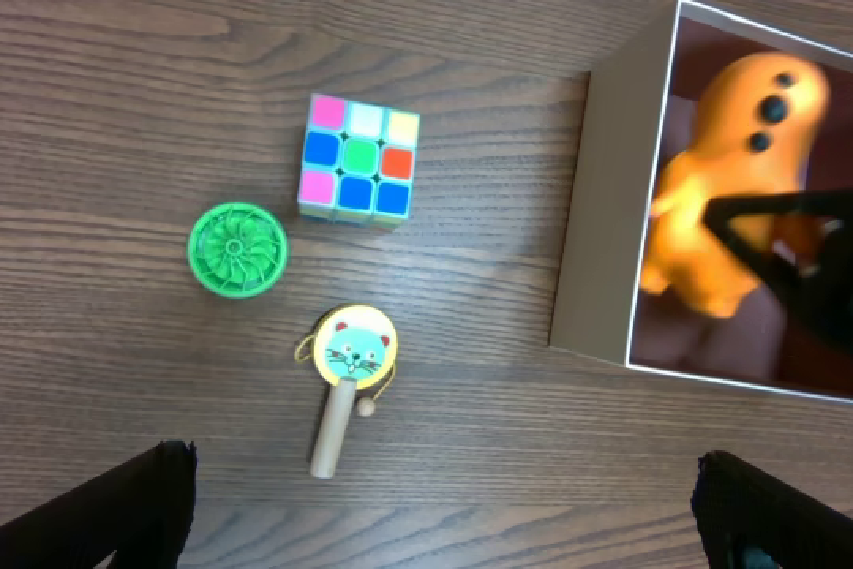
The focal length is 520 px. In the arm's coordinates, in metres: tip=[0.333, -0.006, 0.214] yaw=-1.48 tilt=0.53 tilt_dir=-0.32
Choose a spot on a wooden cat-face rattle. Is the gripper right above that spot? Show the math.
Wooden cat-face rattle: at (356, 345)
Going straight down, the gripper lands at: (363, 351)
Error right in the image ~ -0.005 m
Error up in the image ~ 0.004 m
Image right, in the arm's axes = (cos(yaw), sin(yaw)) = (cos(-1.48), sin(-1.48)) = (0.091, -0.996)
Image up, in the arm's axes = (-sin(yaw), cos(yaw)) = (0.996, 0.091)
Move = error right * image right + error up * image up = -0.005 * (0.091, -0.996) + 0.004 * (0.996, 0.091) = (0.004, 0.005) m
Target = tip + move = (0.333, -0.006) + (0.004, 0.005) = (0.337, -0.001) m
Distance to move = sqrt(0.004**2 + 0.005**2) = 0.006 m
Lined up (within 0.02 m)? 0.006 < 0.02, so yes
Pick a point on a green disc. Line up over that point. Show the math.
Green disc: at (236, 236)
Going straight down, the gripper lands at: (363, 351)
Error right in the image ~ -0.070 m
Error up in the image ~ 0.064 m
Image right, in the arm's axes = (cos(yaw), sin(yaw)) = (cos(-1.48), sin(-1.48)) = (0.091, -0.996)
Image up, in the arm's axes = (-sin(yaw), cos(yaw)) = (0.996, 0.091)
Move = error right * image right + error up * image up = -0.070 * (0.091, -0.996) + 0.064 * (0.996, 0.091) = (0.057, 0.076) m
Target = tip + move = (0.333, -0.006) + (0.057, 0.076) = (0.390, 0.070) m
Distance to move = sqrt(0.057**2 + 0.076**2) = 0.095 m
Lined up already (within 0.02 m)? 0.095 >= 0.02, so no
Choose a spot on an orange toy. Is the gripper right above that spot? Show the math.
Orange toy: at (763, 103)
Going straight down, the gripper lands at: (363, 351)
Error right in the image ~ 0.195 m
Error up in the image ~ 0.133 m
Image right, in the arm's axes = (cos(yaw), sin(yaw)) = (cos(-1.48), sin(-1.48)) = (0.091, -0.996)
Image up, in the arm's axes = (-sin(yaw), cos(yaw)) = (0.996, 0.091)
Move = error right * image right + error up * image up = 0.195 * (0.091, -0.996) + 0.133 * (0.996, 0.091) = (0.150, -0.182) m
Target = tip + move = (0.333, -0.006) + (0.150, -0.182) = (0.483, -0.188) m
Distance to move = sqrt(0.150**2 + (-0.182)**2) = 0.236 m
Lined up (within 0.02 m)? 0.236 >= 0.02, so no
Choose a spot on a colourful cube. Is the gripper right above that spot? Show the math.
Colourful cube: at (359, 155)
Going straight down, the gripper lands at: (363, 351)
Error right in the image ~ -0.007 m
Error up in the image ~ 0.103 m
Image right, in the arm's axes = (cos(yaw), sin(yaw)) = (cos(-1.48), sin(-1.48)) = (0.091, -0.996)
Image up, in the arm's axes = (-sin(yaw), cos(yaw)) = (0.996, 0.091)
Move = error right * image right + error up * image up = -0.007 * (0.091, -0.996) + 0.103 * (0.996, 0.091) = (0.102, 0.016) m
Target = tip + move = (0.333, -0.006) + (0.102, 0.016) = (0.435, 0.010) m
Distance to move = sqrt(0.102**2 + 0.016**2) = 0.103 m
Lined up (within 0.02 m)? 0.103 >= 0.02, so no
